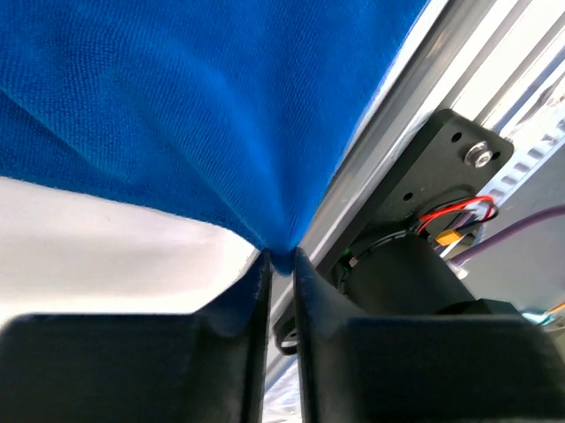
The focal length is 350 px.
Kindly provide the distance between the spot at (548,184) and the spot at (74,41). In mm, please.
302
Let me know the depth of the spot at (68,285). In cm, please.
17.1
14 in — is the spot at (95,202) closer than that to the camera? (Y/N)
Y
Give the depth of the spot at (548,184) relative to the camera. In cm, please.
25.3
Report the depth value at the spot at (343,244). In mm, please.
216
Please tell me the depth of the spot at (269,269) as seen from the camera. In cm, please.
12.4
